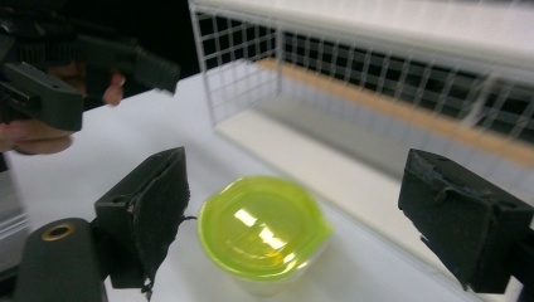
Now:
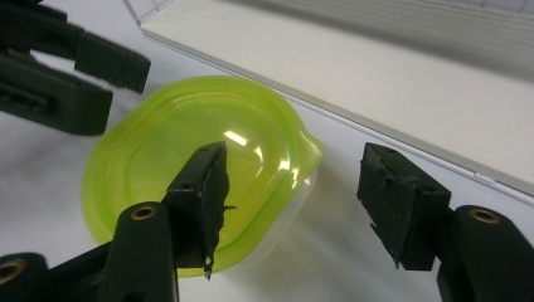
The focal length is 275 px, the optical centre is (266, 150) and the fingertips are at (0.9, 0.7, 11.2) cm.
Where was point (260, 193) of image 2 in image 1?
[288, 255]
